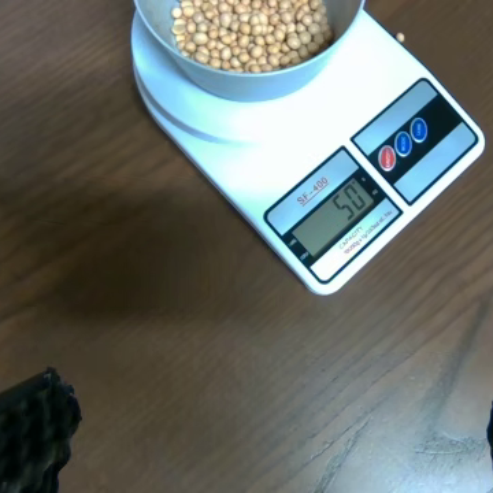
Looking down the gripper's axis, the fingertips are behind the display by 7.1 inches.
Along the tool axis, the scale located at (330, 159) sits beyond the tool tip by 7.7 inches.
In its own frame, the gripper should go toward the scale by 1.1 inches to the right and 0.0 inches up.
